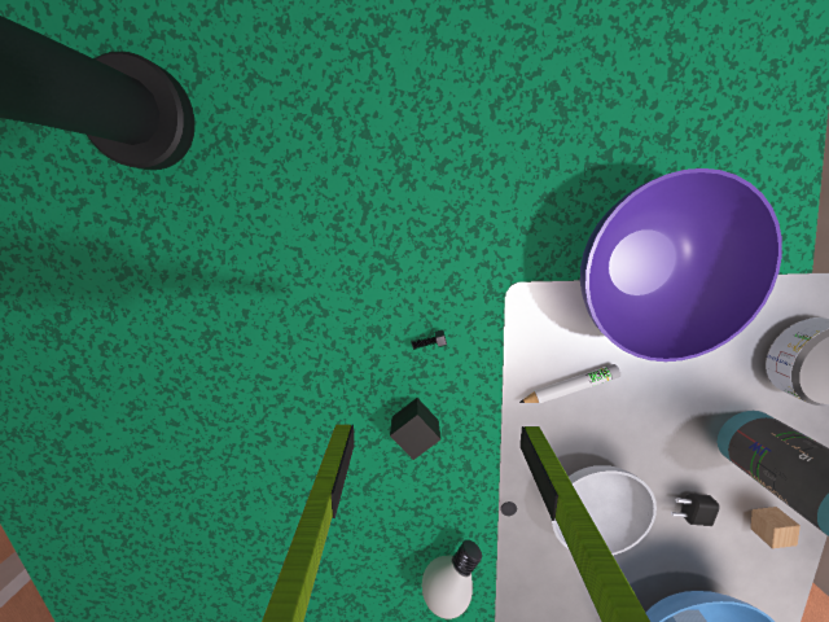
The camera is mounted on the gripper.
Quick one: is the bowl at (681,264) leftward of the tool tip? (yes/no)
No
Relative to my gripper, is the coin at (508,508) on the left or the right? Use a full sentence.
With respect to the fingers, the coin at (508,508) is located on the right.
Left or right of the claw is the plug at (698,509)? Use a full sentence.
To bring the tool in line with the plug at (698,509), nudge it right.
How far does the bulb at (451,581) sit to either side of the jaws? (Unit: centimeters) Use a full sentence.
The arm's lateral step to align the jaws with the bulb at (451,581) is 3 centimeters right.
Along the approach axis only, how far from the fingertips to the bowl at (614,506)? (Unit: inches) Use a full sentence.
Ignoring sideways offset, the bowl at (614,506) is ahead of the fingertips along the tool axis by 8 inches.
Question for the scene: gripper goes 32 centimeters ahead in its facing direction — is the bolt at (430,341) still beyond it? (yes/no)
No
